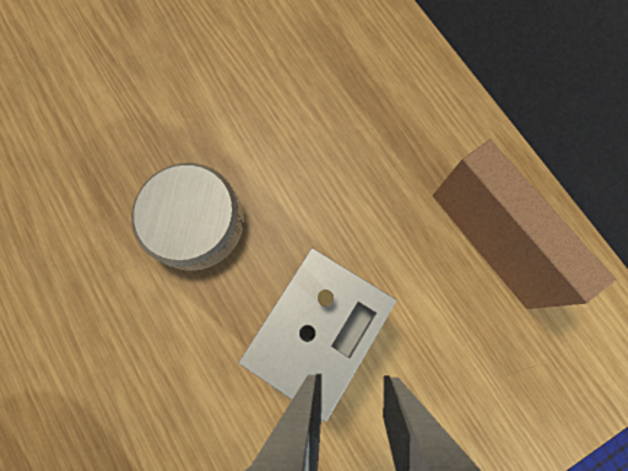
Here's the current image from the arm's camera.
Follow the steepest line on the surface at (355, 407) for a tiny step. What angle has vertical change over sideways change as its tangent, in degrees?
0
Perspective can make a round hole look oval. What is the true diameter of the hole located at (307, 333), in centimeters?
1
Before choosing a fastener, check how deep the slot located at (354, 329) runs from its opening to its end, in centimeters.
2
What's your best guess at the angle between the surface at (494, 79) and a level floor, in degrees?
90
